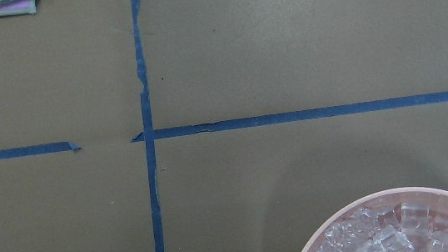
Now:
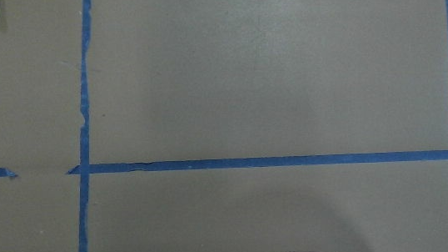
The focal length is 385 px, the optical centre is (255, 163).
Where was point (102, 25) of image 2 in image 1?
out of view
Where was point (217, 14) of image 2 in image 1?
out of view
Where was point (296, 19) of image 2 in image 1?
out of view
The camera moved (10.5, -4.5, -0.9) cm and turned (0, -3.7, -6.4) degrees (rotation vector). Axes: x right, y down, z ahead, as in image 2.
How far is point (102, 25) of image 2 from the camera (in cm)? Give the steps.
Same point in image 1: out of view, so can't triangulate
Depth ≈ 42.4 cm
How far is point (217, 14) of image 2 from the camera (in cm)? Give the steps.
Same point in image 1: out of view, so can't triangulate
Depth ≈ 42.1 cm
